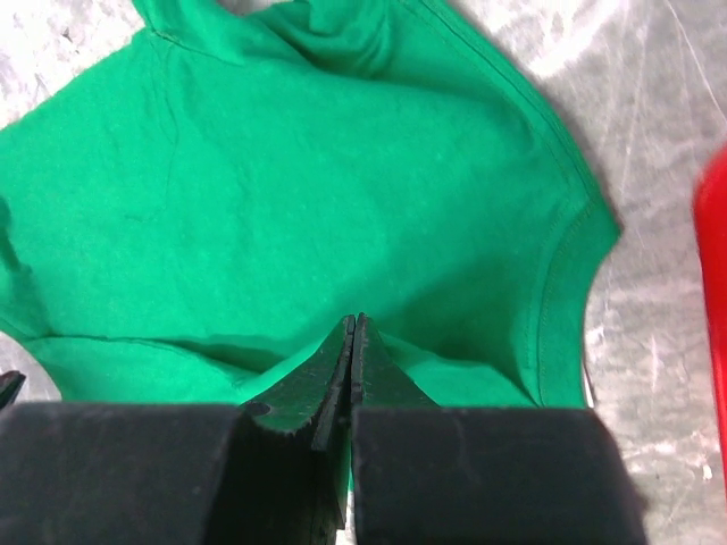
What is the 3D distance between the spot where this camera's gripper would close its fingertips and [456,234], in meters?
0.097

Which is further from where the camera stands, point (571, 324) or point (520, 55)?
point (571, 324)

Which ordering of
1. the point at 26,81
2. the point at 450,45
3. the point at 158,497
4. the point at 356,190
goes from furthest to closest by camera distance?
the point at 26,81 → the point at 356,190 → the point at 450,45 → the point at 158,497

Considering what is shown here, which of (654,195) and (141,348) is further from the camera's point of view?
(141,348)

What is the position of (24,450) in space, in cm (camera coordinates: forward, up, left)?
(3.2, -1.3, 2.5)

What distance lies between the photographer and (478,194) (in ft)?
0.692

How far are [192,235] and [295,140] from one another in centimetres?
12.7

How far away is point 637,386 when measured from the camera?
21.2 cm

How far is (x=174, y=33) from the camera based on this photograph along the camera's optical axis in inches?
10.06

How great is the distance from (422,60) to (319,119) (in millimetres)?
62

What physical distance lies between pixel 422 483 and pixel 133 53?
1.100 ft

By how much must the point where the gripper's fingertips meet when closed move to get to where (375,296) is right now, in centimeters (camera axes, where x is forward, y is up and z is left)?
(11.6, 0.3, -0.7)

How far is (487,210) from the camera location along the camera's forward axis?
0.696 ft

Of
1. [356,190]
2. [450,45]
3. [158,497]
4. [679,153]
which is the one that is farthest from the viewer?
[356,190]

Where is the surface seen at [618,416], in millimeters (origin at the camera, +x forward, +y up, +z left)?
(222, -73, -123)

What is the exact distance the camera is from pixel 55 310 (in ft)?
1.585

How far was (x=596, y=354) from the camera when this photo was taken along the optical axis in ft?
0.710

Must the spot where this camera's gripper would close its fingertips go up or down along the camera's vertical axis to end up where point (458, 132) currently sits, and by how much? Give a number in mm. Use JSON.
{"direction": "up", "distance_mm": 81}

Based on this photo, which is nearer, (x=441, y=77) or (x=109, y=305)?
(x=441, y=77)

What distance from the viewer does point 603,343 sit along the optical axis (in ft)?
0.698

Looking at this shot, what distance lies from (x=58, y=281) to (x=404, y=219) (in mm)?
401

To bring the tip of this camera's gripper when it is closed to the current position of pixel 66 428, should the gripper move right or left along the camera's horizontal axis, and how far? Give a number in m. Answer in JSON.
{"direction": "left", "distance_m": 0.017}

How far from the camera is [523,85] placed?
0.620 feet

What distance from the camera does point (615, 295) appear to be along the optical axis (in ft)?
0.665

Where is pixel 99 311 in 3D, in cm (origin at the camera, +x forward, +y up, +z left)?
(43.5, -4.1, 26.8)

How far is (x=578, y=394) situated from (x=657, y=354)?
0.042 m

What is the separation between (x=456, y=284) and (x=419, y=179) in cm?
5.8
